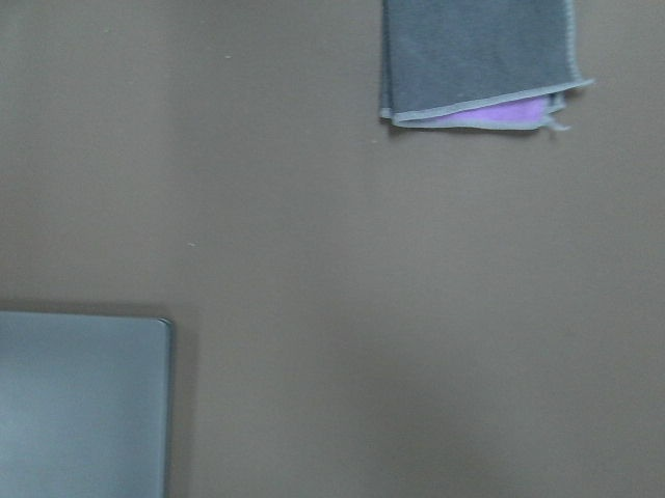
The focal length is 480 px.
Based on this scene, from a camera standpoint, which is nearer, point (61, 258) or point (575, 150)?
point (575, 150)

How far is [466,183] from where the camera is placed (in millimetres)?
337

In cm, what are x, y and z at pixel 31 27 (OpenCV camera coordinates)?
(-23.7, -17.3, 37.5)

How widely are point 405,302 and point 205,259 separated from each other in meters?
0.151

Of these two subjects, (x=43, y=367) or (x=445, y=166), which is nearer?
(x=445, y=166)

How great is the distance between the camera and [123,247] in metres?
0.365

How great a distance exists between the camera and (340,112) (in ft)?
1.138

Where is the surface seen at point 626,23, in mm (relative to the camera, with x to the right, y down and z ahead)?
(198, -152, 324)

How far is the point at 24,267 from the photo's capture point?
14.75 inches

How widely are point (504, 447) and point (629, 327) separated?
0.387ft

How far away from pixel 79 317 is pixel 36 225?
0.081 meters

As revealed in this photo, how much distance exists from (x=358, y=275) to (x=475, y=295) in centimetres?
8.2

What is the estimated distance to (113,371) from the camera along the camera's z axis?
14.25 inches

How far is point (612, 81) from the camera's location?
325mm

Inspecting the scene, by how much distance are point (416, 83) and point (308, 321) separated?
0.607ft

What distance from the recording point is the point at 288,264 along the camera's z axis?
351 millimetres

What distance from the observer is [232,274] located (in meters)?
0.356

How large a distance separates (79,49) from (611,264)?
0.421 m

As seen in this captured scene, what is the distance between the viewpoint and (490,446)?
0.336 m

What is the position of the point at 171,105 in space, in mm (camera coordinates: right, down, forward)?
(-122, -107, 362)

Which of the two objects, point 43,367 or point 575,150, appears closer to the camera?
point 575,150
